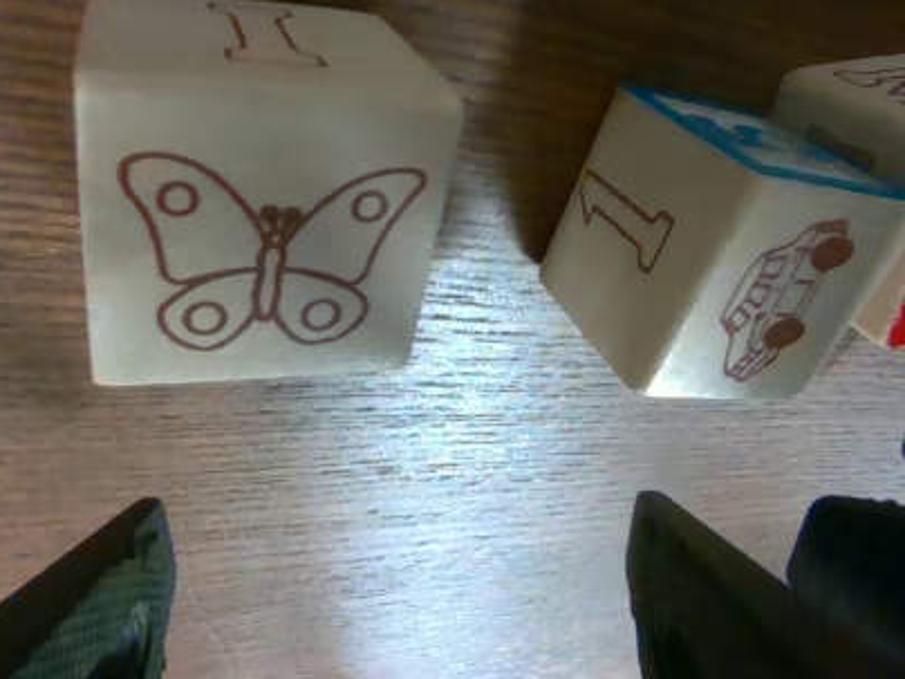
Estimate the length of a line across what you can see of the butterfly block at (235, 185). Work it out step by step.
Real span ≈ 3.0 cm
Endpoints: (79, 185), (444, 185)
Apparent span = 444 - 79 = 365 px
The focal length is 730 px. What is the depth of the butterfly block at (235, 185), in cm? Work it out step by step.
Distance = focal length × real span / apparent span = 730 × 3.0 / 365 = 6.0 cm
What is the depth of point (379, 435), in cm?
12.4
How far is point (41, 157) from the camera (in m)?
0.083
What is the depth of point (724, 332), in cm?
8.8
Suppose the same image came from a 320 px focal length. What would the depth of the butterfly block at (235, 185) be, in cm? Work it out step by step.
Distance = focal length × real span / apparent span = 320 × 3.0 / 365 = 2.6 cm
